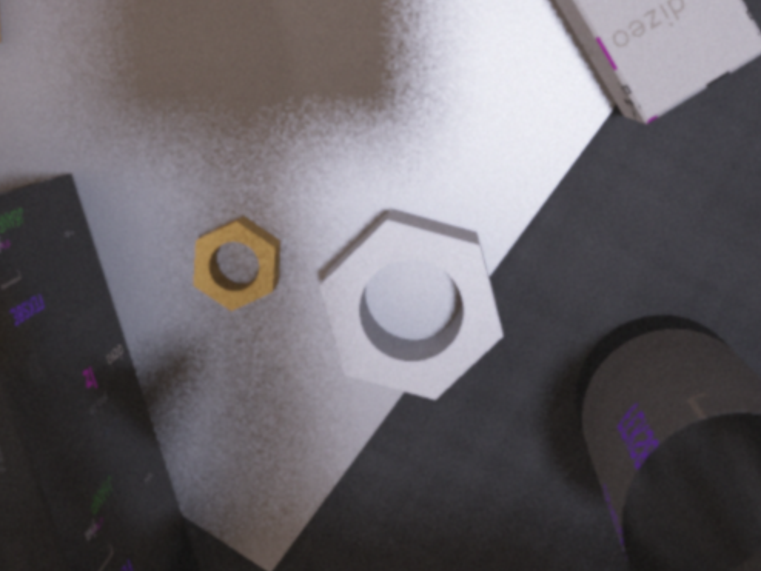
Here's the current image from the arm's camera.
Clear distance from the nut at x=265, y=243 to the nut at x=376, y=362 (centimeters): 1.2
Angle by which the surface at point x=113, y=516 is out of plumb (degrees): 0
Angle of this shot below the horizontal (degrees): 77
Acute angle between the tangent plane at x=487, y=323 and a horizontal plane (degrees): 0
